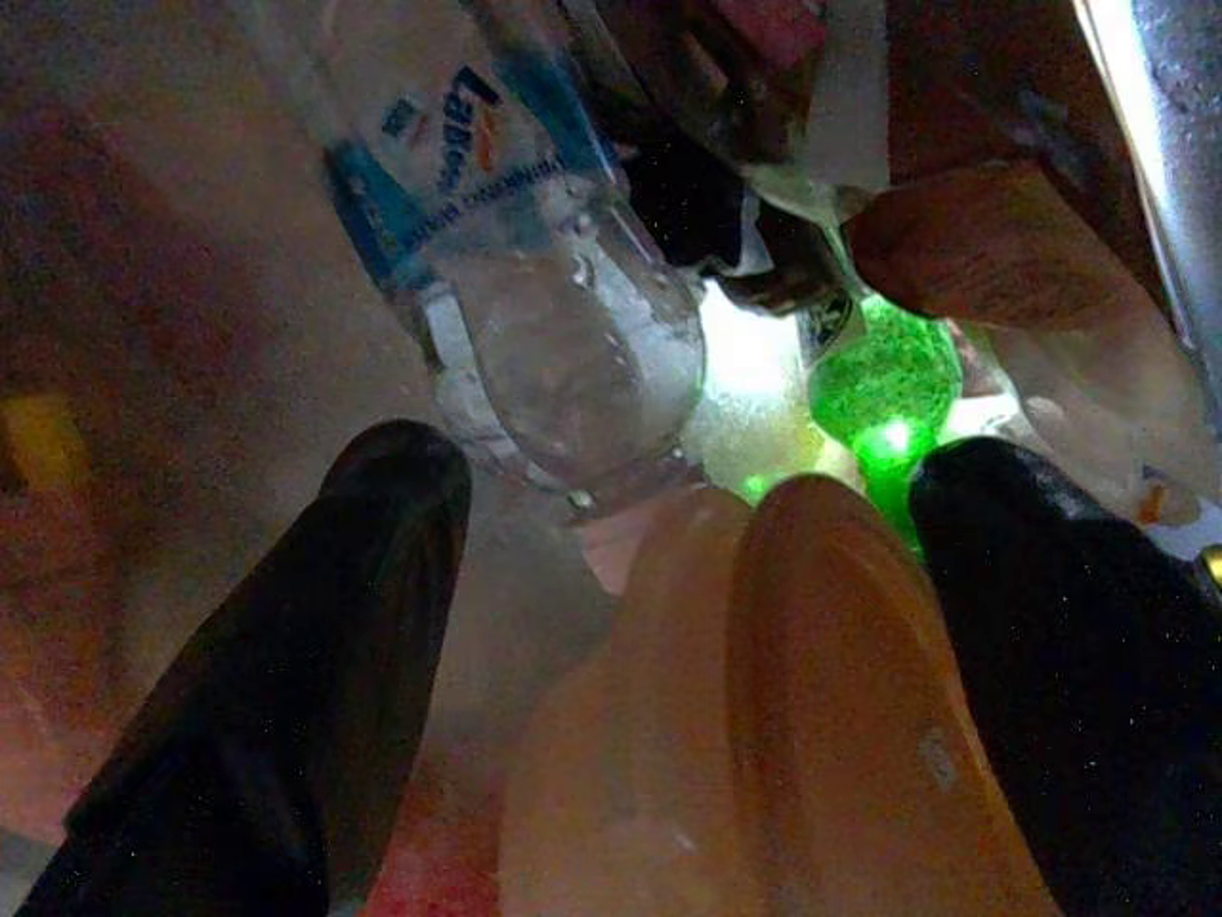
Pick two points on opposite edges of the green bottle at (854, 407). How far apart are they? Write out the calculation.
True size ~ 6.1 cm
Endpoints: (808, 393), (937, 433)
Size in pixels = sqrt((937 - 808)**2 + (433 - 393)**2) = 135 px
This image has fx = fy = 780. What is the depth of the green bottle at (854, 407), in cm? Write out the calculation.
Depth = focal length * true size / size in pixels = 780 * 6.1 / 135 = 35.2 cm
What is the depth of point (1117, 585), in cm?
6.6
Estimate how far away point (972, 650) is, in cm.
8.5
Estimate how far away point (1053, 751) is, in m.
0.071
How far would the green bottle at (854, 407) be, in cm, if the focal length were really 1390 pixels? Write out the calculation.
Depth = focal length * true size / size in pixels = 1390 * 6.1 / 135 = 62.8 cm
